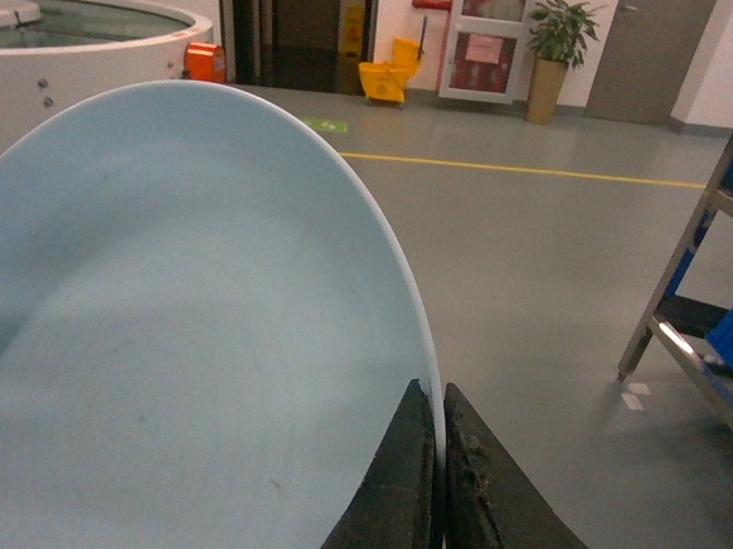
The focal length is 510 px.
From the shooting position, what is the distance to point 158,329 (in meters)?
0.14

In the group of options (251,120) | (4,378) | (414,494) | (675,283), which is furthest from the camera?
(675,283)

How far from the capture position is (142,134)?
0.14 meters

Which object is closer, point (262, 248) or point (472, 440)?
point (472, 440)

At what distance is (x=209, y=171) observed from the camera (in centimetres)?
13.9

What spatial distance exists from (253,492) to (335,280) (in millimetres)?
53

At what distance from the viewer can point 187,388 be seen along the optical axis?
0.13m

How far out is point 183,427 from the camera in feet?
0.42

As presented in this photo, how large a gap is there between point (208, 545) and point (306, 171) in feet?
0.29

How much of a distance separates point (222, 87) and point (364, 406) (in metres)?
0.08

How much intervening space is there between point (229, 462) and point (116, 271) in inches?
2.67

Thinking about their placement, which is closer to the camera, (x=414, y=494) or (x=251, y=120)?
(x=414, y=494)

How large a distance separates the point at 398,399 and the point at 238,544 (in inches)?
1.96

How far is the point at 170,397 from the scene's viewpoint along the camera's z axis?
13.1 centimetres

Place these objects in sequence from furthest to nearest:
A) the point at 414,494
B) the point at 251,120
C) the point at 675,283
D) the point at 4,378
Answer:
the point at 675,283
the point at 4,378
the point at 251,120
the point at 414,494

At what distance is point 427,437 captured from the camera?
0.261ft

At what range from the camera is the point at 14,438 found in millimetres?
144

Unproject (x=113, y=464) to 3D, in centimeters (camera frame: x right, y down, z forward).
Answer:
(-6.6, 5.0, 13.2)

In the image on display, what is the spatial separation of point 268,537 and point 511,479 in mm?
66

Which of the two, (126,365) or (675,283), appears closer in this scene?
(126,365)

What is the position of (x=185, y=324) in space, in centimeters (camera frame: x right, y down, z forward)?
(-4.8, 1.3, 13.6)

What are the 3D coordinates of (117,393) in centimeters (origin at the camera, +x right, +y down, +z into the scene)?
(-6.7, 3.2, 13.8)

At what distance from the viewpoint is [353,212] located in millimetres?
109
